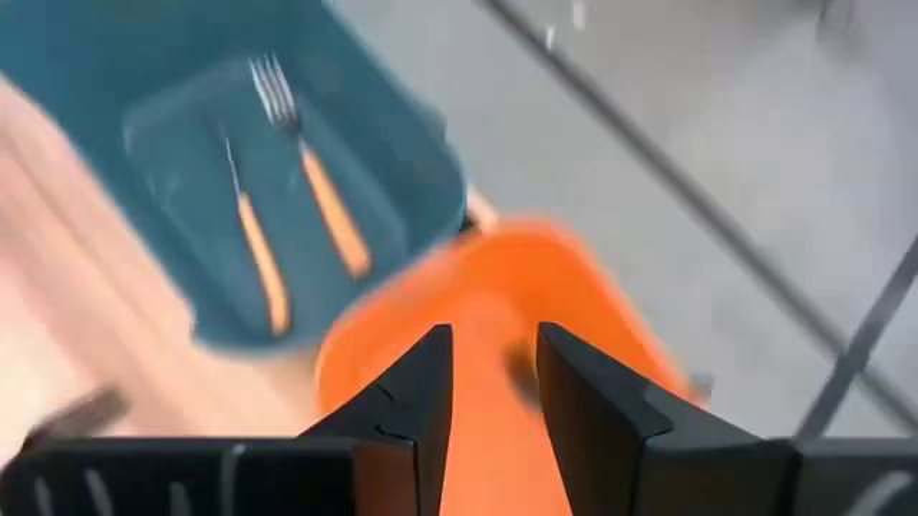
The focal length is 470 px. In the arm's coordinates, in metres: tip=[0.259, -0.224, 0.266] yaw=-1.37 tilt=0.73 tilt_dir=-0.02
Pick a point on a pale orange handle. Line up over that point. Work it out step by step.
Pale orange handle: pixel (273, 281)
Spot straight below the gripper: (403, 401)
Error right in the image ≈ -0.103 m
Error up in the image ≈ 0.084 m
Image right, in the arm's axes = (cos(yaw), sin(yaw)) = (cos(-1.37), sin(-1.37)) = (0.199, -0.980)
Image up, in the arm's axes = (-sin(yaw), cos(yaw)) = (0.980, 0.199)
Move = error right × image right + error up × image up = -0.103 × (0.199, -0.980) + 0.084 × (0.980, 0.199) = (0.062, 0.118) m
Goal = tip + move = (0.259, -0.224) + (0.062, 0.118) = (0.321, -0.106) m
Length of the move = √(0.062² + 0.118²) = 0.133 m
Lined up already (within 0.02 m)? 0.133 ≥ 0.02, so no
